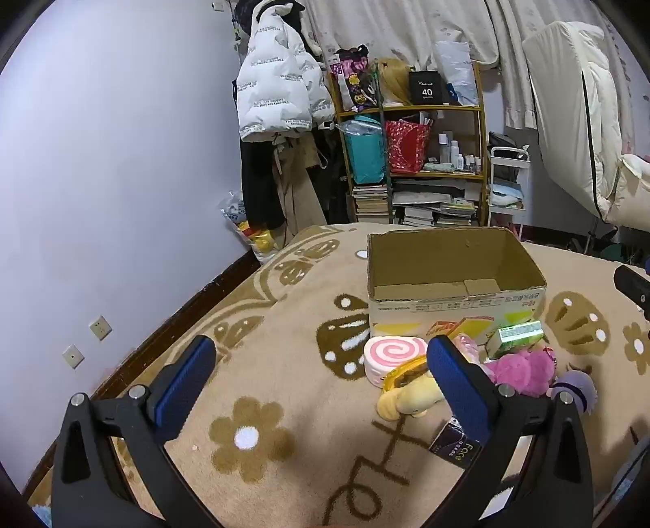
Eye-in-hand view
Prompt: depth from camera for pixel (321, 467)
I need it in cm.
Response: 21.3 centimeters

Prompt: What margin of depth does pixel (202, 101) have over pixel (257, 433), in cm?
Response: 73.9 centimeters

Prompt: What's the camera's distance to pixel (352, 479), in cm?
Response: 19.5 centimeters

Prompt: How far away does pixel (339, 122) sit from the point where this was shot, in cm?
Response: 105.5 centimeters

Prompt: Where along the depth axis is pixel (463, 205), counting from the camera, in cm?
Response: 107.2 centimeters

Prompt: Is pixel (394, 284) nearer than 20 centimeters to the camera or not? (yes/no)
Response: no

